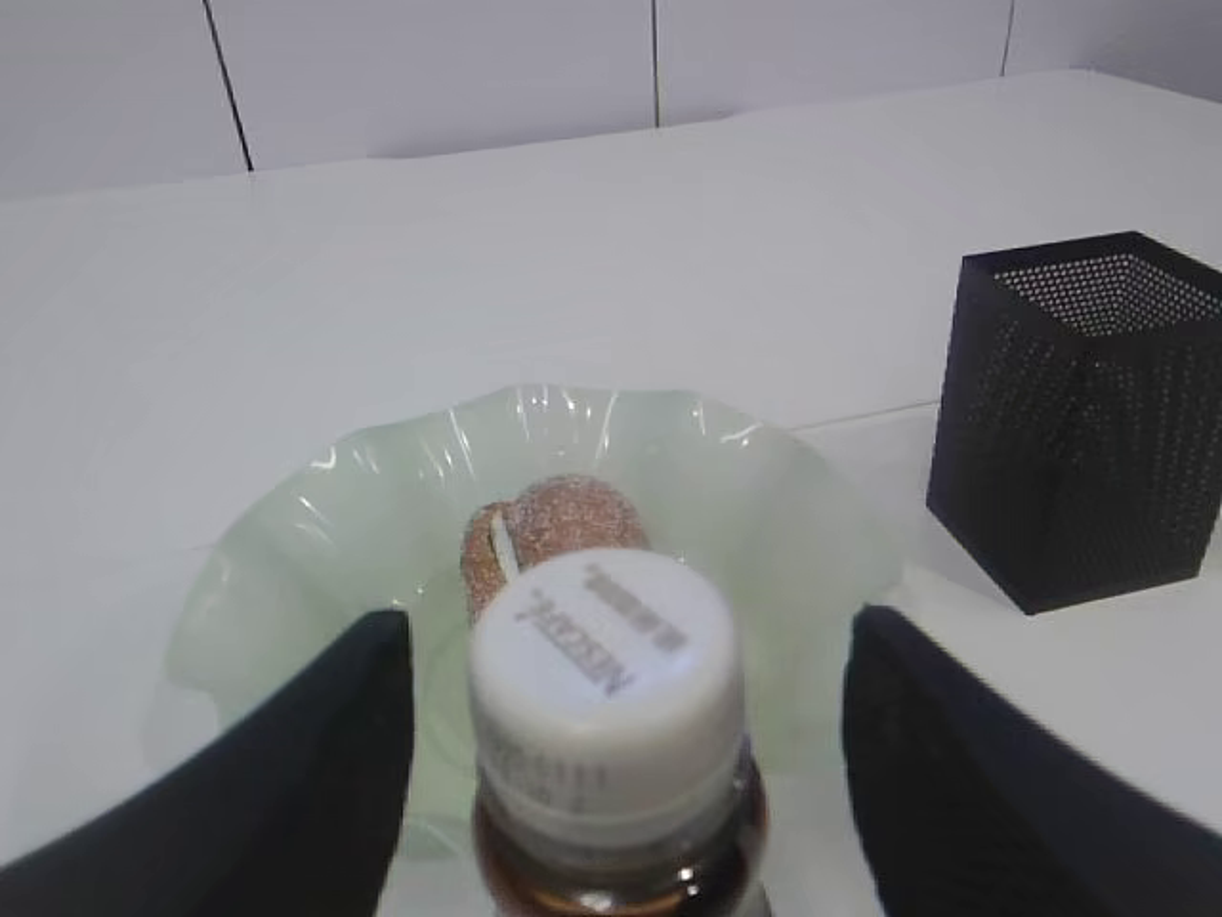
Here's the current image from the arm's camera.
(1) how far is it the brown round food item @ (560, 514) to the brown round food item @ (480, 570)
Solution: ~1.2 inches
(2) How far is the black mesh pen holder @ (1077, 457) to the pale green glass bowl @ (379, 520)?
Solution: ~9.5 inches
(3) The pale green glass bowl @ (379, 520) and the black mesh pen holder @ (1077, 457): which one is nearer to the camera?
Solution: the black mesh pen holder
